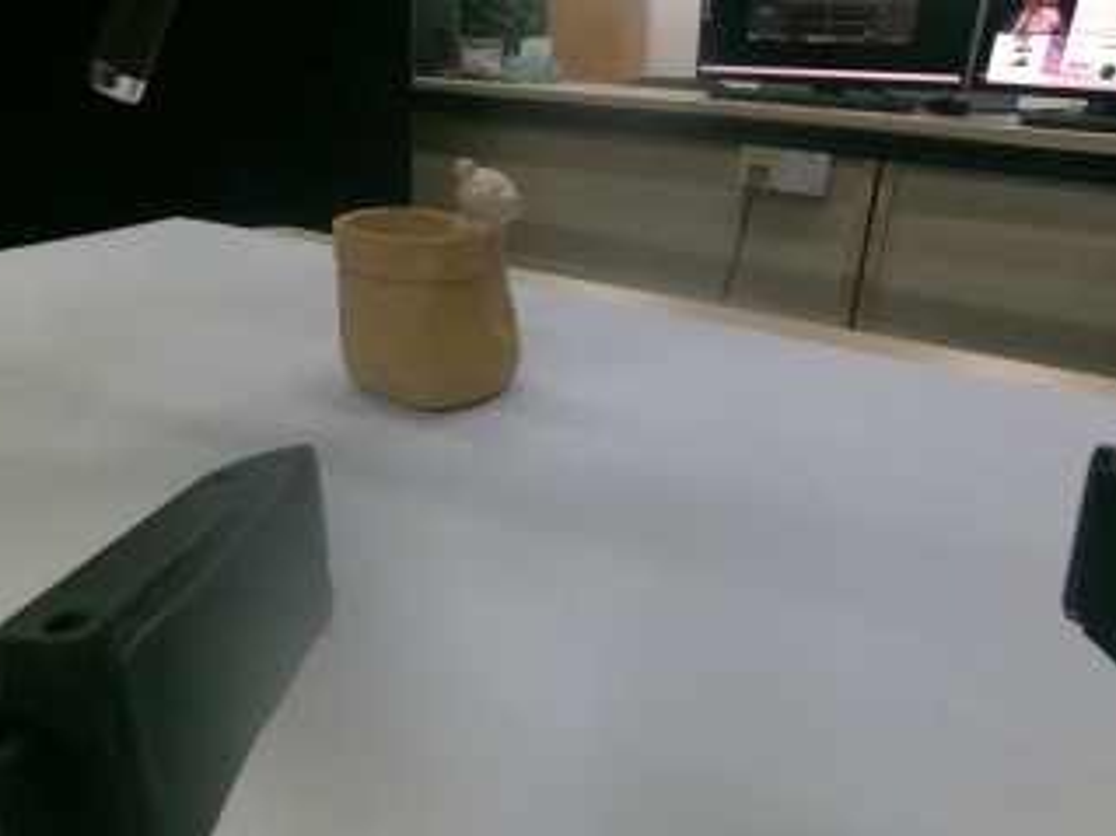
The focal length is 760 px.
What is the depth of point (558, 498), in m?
0.285
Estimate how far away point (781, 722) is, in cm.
19.3
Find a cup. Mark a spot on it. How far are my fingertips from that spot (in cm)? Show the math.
Where the fingertips would meet: pixel (685, 463), depth ≈ 11.2 cm
Cup: pixel (428, 323), depth ≈ 32.7 cm
Forward = object depth - fingertip depth = 32.7 - 11.2 = 21.5 cm
Right of the fingertips ≈ -9.3 cm
Down from the fingertips ≈ -4.7 cm
Total distance = sqrt(forward^2 + right^2 + down^2) = sqrt(21.5^2 + (-9.3)^2 + (-4.7)^2) = 23.9 cm
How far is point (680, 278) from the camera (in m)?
1.624
